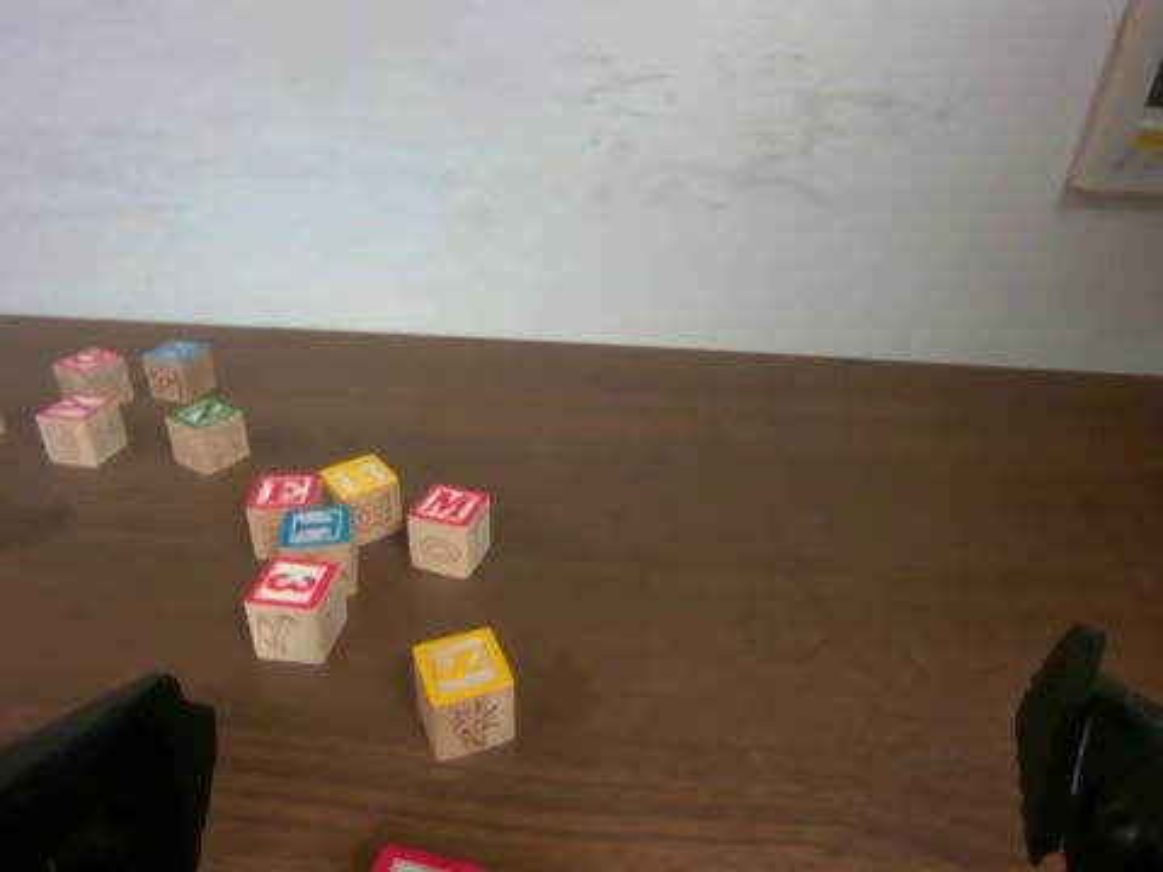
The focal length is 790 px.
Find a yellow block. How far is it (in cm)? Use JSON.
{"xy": [461, 662], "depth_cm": 28.7}
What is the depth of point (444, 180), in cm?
57.0
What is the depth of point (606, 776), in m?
0.283
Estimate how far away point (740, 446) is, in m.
0.495
